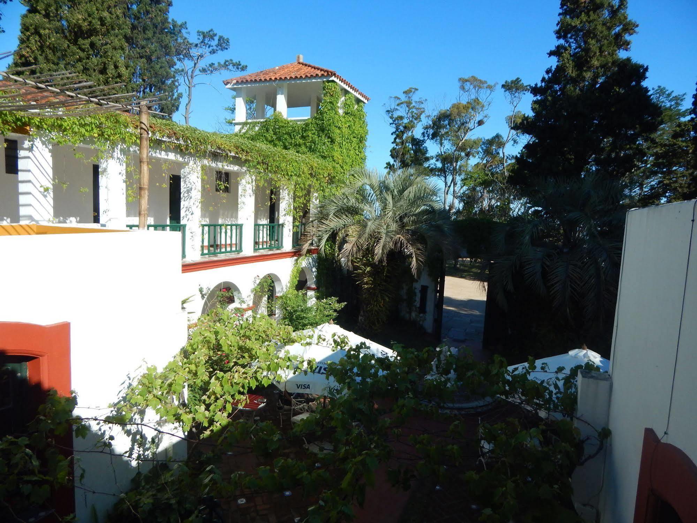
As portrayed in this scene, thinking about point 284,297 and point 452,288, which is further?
point 452,288

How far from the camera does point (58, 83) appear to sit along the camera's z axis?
215 inches

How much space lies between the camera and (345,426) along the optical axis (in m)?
3.51

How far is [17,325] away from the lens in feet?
13.6

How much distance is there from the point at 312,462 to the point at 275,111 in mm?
14845

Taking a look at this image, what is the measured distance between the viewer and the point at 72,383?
4.70m

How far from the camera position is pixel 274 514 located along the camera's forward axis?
6.46 m

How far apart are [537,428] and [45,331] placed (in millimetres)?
4435

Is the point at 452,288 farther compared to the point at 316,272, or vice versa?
the point at 452,288

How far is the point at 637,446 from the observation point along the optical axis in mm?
3090

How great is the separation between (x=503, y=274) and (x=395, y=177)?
420 centimetres

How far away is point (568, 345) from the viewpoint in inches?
469

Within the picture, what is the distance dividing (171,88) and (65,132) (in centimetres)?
2406

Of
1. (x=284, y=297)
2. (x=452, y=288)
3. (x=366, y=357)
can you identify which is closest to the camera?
(x=366, y=357)

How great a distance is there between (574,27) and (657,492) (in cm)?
1961

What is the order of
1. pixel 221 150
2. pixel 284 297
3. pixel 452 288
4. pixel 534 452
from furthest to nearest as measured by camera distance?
pixel 452 288 > pixel 284 297 > pixel 221 150 > pixel 534 452

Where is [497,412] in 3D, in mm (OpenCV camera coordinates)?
(2771, 2810, 8406)

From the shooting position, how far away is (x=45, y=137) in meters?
8.11

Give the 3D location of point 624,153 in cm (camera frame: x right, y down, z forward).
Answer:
(1020, -398, 1670)

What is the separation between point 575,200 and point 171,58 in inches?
1073

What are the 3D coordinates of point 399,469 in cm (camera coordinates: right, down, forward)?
(39, 156, 339)

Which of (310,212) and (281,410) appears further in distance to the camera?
(310,212)

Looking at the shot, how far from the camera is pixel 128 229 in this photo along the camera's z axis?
23.4 feet
